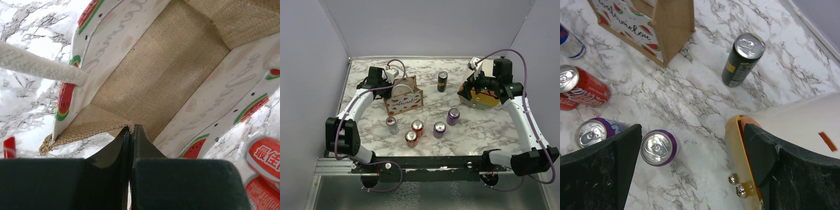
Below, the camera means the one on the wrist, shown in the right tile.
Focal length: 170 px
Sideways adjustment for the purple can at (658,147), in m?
About 0.064 m left, I think.
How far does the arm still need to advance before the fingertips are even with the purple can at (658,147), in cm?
5.2 cm or so.
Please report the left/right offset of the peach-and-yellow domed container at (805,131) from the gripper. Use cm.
From here, 12.3 cm right.
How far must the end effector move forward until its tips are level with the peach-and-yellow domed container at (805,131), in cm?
1.6 cm.
